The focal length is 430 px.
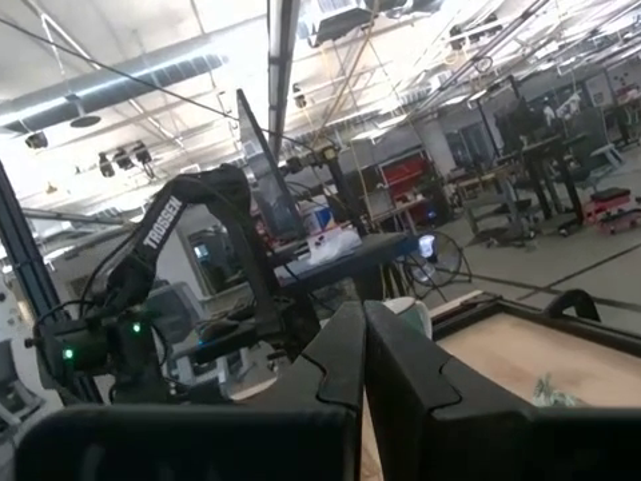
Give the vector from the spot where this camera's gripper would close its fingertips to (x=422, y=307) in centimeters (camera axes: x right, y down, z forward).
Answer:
(14.3, 8.2, 54.5)

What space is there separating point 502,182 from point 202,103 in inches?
120.93

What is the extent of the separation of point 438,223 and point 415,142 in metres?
0.866

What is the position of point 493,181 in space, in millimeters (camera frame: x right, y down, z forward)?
(1751, -602, 4392)

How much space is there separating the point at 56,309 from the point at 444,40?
458.4 centimetres

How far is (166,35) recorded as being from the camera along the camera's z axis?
3.341 metres

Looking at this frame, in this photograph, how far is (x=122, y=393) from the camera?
0.515m

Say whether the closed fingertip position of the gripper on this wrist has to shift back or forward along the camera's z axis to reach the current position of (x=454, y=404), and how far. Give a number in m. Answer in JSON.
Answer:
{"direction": "back", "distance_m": 0.050}

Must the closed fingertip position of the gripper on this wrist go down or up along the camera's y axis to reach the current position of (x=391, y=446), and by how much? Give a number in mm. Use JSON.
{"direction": "down", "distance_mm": 18}

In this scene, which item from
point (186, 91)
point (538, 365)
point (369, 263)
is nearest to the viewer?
point (538, 365)

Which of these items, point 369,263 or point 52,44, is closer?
point 369,263

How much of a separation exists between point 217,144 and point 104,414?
462.2 cm

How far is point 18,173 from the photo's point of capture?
388.7cm

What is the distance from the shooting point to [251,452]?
0.119ft

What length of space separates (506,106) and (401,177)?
4.194ft

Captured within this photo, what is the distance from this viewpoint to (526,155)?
4346mm

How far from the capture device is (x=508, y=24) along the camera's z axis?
170.10 inches

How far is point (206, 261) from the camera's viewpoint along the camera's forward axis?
3.884m

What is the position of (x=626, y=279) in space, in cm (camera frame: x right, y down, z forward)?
(196.4, 25.2, 275.6)

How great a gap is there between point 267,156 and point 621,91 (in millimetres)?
4534

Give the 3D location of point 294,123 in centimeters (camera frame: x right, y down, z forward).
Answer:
(-26.7, -120.1, 447.9)

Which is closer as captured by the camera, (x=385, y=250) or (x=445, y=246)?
(x=385, y=250)

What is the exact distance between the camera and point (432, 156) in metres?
4.454

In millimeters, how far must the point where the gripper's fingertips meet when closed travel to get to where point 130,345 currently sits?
502

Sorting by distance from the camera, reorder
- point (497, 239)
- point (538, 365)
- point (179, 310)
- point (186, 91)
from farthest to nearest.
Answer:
point (497, 239)
point (186, 91)
point (179, 310)
point (538, 365)

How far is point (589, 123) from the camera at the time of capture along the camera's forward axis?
14.113 ft

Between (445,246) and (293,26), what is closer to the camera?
(293,26)
